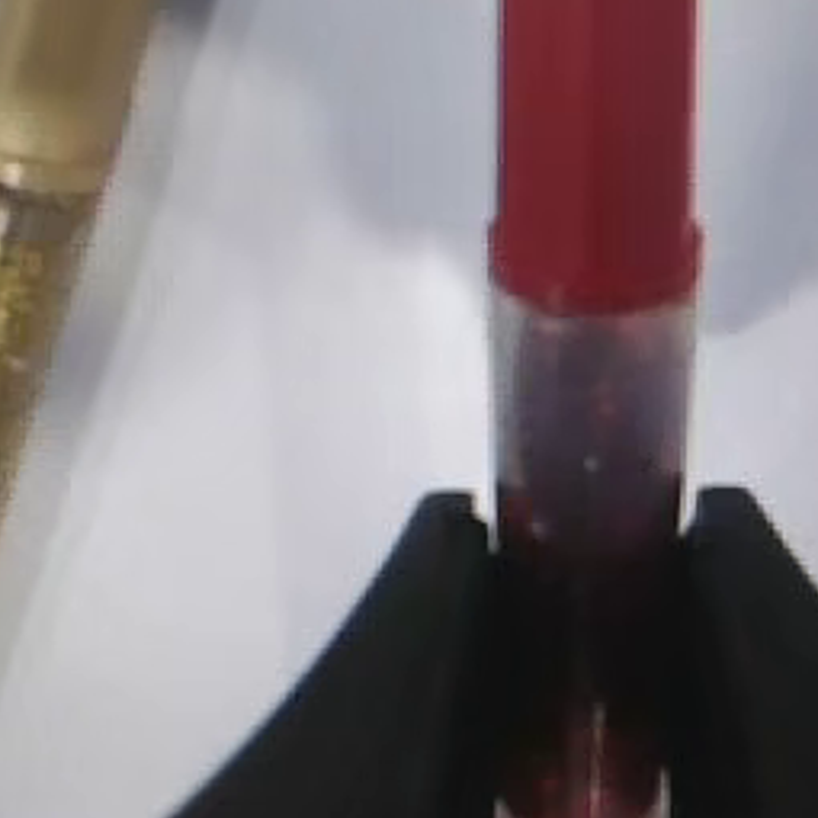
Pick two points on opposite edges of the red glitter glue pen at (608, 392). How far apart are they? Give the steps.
Physical span ≈ 1.3 cm
Edges: (495, 392), (688, 392)
Apparent span = 688 - 495 = 193 px
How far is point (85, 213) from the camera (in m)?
0.136
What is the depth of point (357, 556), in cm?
15.9
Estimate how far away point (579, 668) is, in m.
0.107
